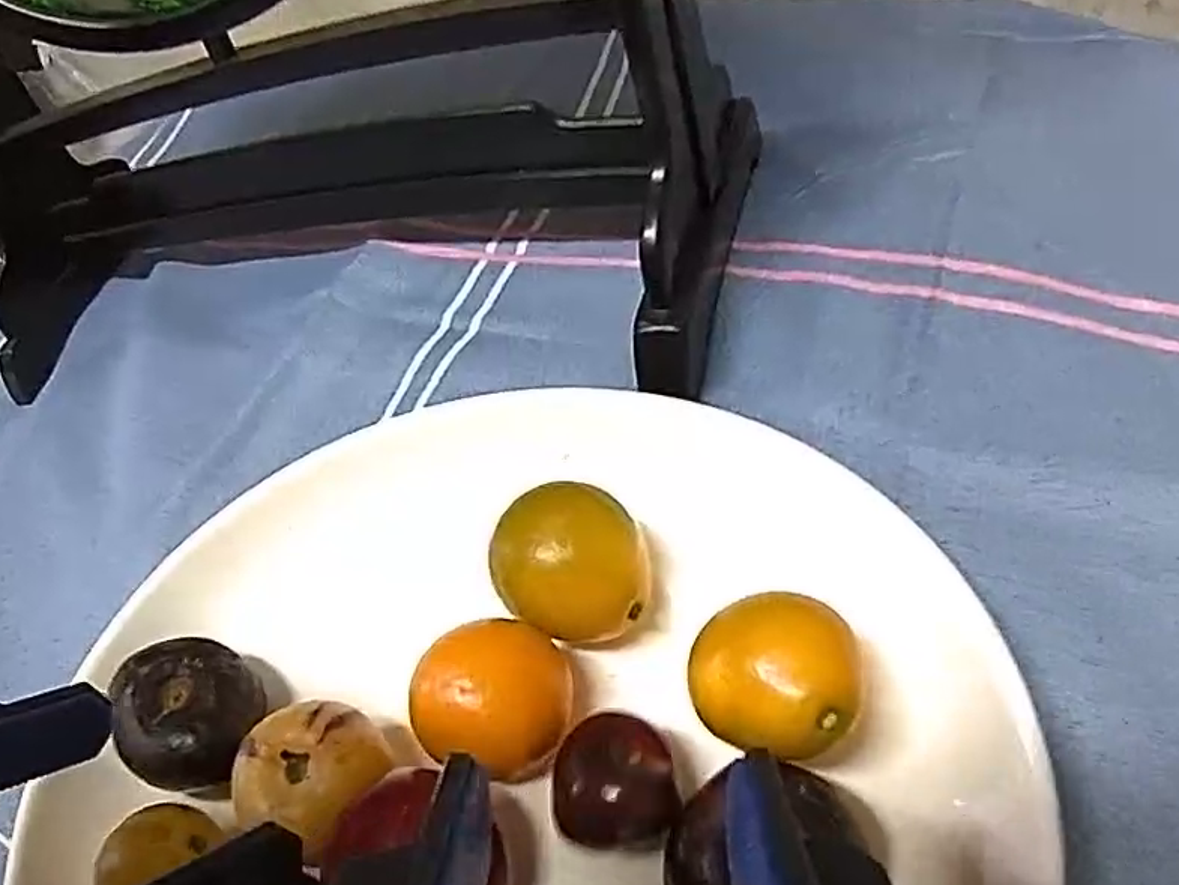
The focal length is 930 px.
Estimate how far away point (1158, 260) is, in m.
0.248
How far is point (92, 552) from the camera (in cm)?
30.6
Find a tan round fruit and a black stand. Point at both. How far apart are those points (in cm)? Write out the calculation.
Tan round fruit: at (568, 550), depth ≈ 21.5 cm
Black stand: at (68, 226), depth ≈ 39.7 cm
Gap in the image plane ≈ 31.7 cm
Depth gap = 39.7 − 21.5 = 18.2 cm
Total distance = √(gap in the image plane² + depth gap²) = √(31.7² + 18.2²) = 36.6 cm
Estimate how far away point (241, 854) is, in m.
0.147
